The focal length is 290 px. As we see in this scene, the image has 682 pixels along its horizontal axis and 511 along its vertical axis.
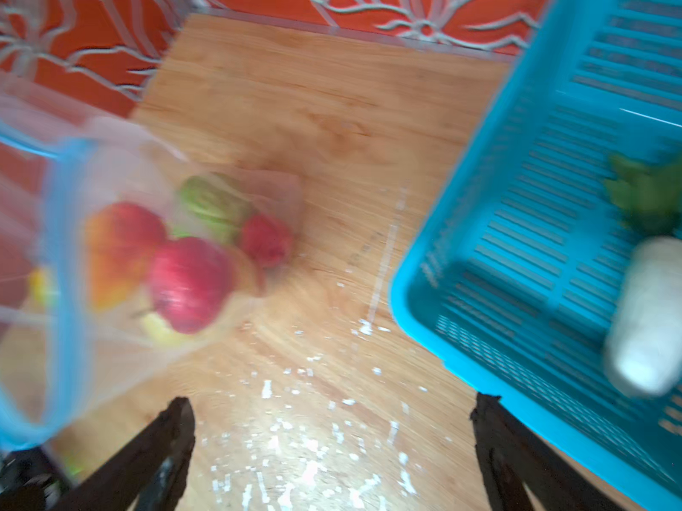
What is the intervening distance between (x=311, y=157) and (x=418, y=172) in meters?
0.153

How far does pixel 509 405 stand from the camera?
203 mm

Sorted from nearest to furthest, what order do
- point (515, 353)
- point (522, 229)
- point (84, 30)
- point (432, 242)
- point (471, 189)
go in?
point (432, 242) < point (471, 189) < point (515, 353) < point (522, 229) < point (84, 30)

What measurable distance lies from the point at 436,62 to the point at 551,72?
141mm

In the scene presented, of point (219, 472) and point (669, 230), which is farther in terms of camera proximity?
point (219, 472)

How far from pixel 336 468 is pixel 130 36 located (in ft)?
2.500

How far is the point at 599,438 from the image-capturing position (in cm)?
20.0

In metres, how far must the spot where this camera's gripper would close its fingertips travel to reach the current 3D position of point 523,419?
0.173

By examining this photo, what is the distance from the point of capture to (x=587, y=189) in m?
0.310

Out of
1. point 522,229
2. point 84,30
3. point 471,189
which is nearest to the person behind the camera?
point 471,189

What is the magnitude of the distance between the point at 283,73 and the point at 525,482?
1.736 ft

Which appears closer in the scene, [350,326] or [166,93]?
[350,326]

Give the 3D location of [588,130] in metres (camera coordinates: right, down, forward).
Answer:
(0.274, -0.131, 0.322)

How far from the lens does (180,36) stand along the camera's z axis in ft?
1.802

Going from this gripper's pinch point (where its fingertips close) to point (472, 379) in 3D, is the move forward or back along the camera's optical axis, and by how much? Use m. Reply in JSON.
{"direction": "forward", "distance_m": 0.116}

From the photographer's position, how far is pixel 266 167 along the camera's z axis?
42.7 centimetres

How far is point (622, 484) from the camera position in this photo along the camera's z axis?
0.180 meters

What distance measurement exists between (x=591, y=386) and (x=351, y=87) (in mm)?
435

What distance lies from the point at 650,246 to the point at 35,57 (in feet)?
2.725

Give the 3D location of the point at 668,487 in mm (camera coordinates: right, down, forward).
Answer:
(194, 129, 181)

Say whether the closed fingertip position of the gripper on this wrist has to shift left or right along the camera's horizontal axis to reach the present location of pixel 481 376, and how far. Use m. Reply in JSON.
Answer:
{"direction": "right", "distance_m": 0.103}

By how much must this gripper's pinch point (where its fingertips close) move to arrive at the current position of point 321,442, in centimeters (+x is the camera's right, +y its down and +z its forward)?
(-1.9, 14.7, 23.0)

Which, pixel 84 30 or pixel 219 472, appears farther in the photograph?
pixel 84 30

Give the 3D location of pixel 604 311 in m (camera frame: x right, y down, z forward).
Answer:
(0.253, 0.050, 0.284)

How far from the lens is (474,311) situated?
312mm

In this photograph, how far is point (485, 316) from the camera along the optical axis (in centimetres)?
30.9

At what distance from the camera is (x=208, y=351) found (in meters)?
0.385
